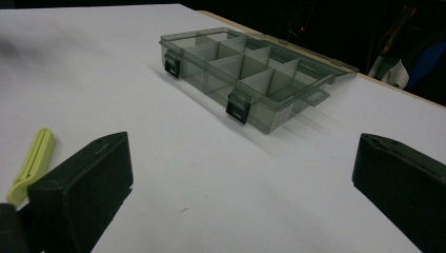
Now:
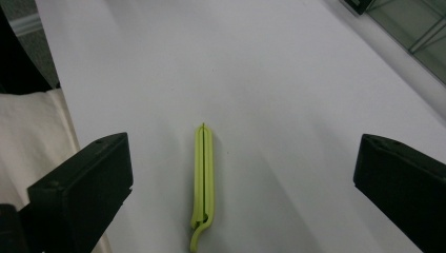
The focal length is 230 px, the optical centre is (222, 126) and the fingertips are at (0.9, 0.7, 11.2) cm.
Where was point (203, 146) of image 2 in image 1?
[41, 140]
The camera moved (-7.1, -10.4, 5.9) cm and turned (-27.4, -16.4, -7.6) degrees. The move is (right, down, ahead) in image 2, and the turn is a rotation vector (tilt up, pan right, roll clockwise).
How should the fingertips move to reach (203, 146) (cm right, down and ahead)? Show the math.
In image 1: (41, 140)
Lens distortion: small
With the camera's turn undone = (41, 140) rotated by (27.4, 16.4, 7.6) degrees = (125, 11)
Shift in y = 11 - 146 = -135 px
Pixels from centre = 11 - 126 = -115 px
Depth = (focal length * move down - pixels from centre * move ahead) / shift = (230 * (-10.4) - (-115) * 5.9) / (-135) = (-2392 - (-678.5)) / (-135) = -1713.5 / (-135) = 12.7 cm
Right of the camera = (x - centre x) * depth / focal length = (203 - 222) * 12.7 / 230 = -1.0 cm
Down from the camera = (y - centre y) * depth / focal length = (146 - 126) * 12.7 / 230 = 1.1 cm
From the fingertips = (right, down, depth) - fingertips = (-1.0, 1.1, 12.7) - (0.9, 0.7, 11.2) = (-1.9, 0.4, 1.5) cm
If I closed now, would that point be between the fingertips? maybe
